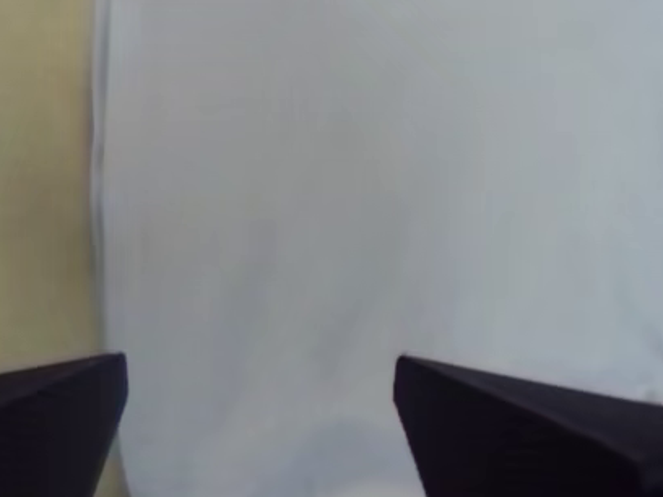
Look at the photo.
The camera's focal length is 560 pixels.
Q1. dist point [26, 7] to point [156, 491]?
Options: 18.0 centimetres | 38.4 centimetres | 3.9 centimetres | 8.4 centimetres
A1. 18.0 centimetres

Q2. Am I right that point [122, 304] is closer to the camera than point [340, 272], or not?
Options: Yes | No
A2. Yes

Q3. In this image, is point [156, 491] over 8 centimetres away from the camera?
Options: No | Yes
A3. Yes

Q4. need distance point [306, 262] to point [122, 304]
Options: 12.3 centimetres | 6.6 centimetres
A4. 6.6 centimetres

